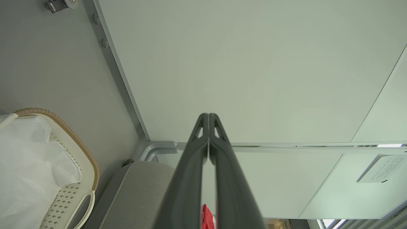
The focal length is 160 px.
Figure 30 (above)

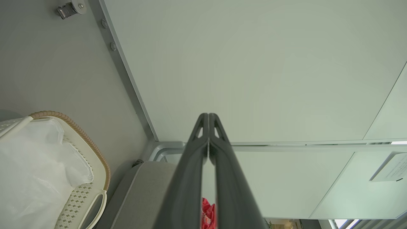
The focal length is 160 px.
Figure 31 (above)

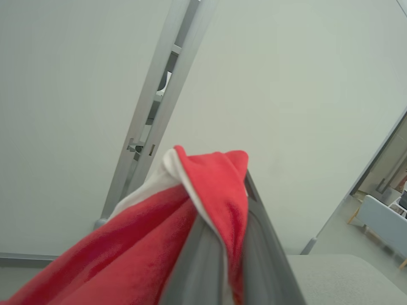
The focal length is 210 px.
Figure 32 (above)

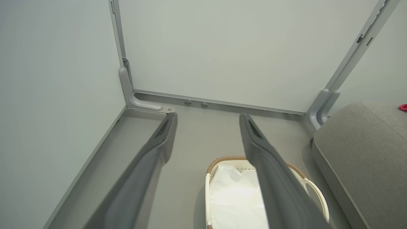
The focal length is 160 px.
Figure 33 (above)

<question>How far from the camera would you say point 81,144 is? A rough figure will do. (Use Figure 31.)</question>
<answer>0.38 meters.</answer>
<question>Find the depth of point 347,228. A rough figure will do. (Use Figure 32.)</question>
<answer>1.89 meters.</answer>
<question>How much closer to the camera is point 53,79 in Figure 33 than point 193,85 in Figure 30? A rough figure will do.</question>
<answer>0.38 meters.</answer>
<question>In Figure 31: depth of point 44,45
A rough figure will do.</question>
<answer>0.43 meters.</answer>
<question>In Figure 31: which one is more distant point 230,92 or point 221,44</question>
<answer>Point 230,92.</answer>
